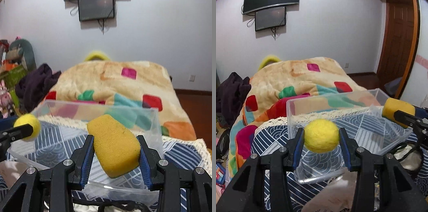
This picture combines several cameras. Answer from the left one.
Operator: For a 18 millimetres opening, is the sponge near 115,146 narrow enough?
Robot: No.
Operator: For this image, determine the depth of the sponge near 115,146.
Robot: About 100 millimetres.
